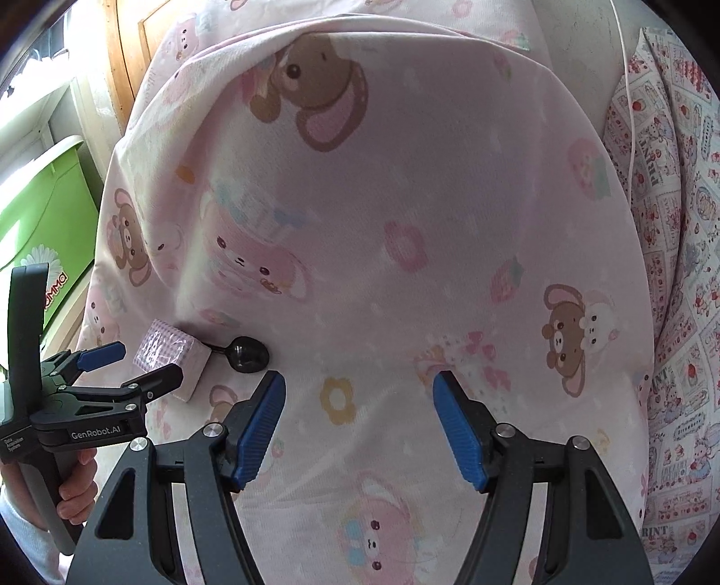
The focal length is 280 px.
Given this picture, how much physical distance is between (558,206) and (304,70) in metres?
0.13

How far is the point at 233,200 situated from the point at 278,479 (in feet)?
0.55

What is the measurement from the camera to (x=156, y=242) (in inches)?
6.10

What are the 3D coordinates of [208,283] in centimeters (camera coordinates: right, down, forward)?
(-10.0, -1.3, 16.3)

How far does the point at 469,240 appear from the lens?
0.12 meters

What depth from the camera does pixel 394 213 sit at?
4.47 inches

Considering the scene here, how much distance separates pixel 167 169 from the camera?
10.3cm

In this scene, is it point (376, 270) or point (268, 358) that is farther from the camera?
point (268, 358)

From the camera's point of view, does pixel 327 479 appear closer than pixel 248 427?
No

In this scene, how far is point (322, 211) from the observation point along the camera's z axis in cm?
11.6

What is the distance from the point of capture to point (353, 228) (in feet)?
0.40

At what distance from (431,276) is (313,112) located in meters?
0.09

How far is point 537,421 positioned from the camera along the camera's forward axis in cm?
14.8

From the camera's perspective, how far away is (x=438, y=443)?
0.505 feet

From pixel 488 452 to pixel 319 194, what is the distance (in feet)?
0.37

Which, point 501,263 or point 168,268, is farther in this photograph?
point 168,268

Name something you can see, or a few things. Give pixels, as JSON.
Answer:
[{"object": "green plastic bin", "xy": [41, 211]}]

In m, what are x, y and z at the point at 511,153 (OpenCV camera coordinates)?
(0.064, -0.063, 0.091)
